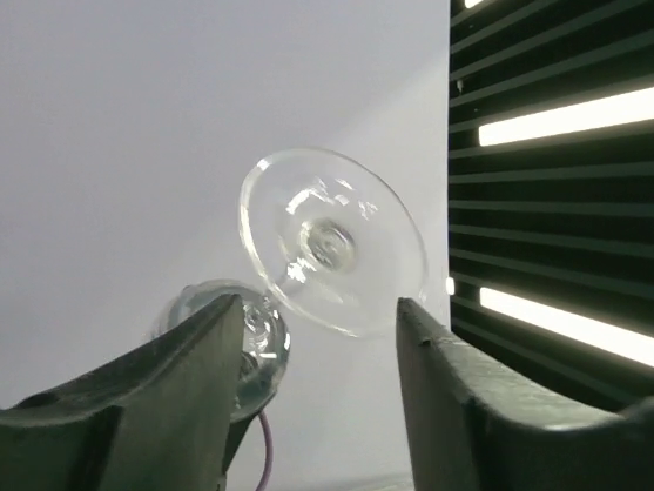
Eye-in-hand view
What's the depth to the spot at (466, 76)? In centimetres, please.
292.4 centimetres, roughly.
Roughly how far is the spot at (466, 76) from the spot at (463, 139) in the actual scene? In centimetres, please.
About 35.4 centimetres, straight-line.
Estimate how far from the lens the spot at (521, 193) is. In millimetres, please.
The depth is 2618 millimetres.
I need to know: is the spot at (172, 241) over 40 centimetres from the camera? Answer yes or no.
Yes
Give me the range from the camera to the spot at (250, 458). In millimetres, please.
It's roughly 879 millimetres from the lens.
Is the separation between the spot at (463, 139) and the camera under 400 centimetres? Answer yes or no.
Yes
